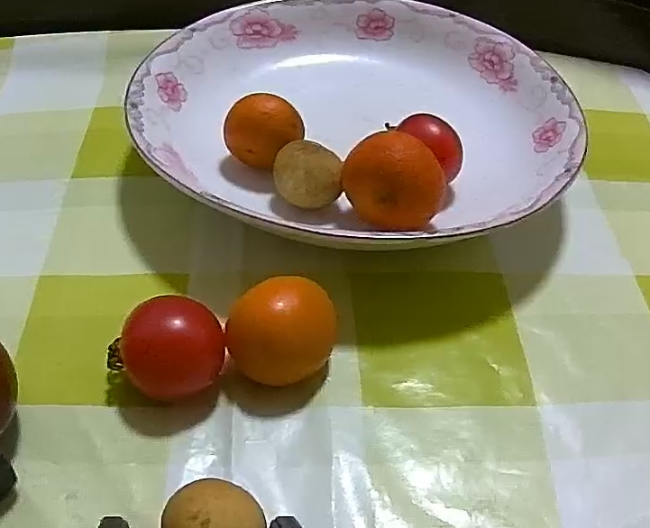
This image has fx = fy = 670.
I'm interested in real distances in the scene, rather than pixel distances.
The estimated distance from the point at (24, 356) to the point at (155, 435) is 5.4 centimetres.
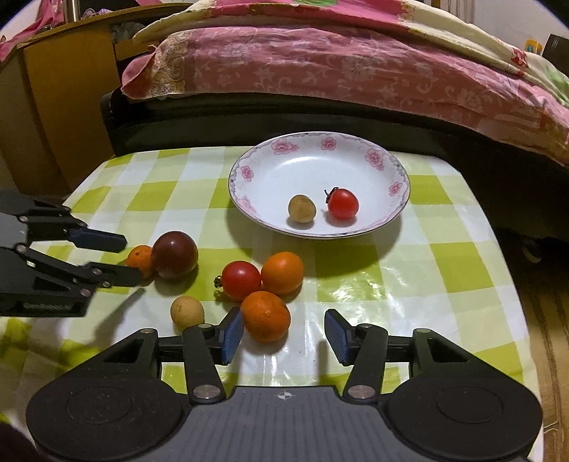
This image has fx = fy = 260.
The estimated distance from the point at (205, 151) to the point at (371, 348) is 34.0 centimetres.
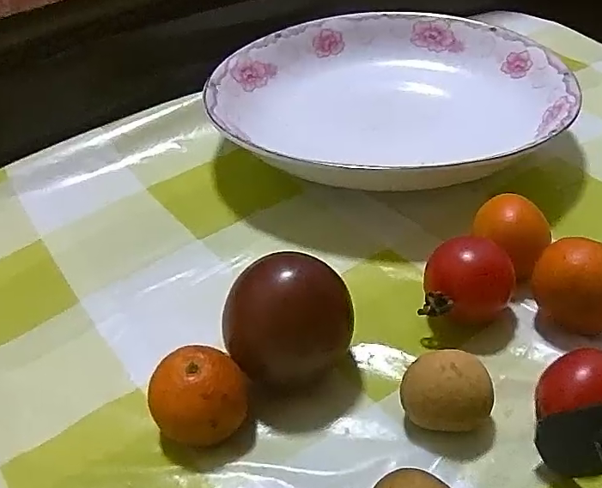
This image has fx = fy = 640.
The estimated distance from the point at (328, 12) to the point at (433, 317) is 24.3 centimetres.
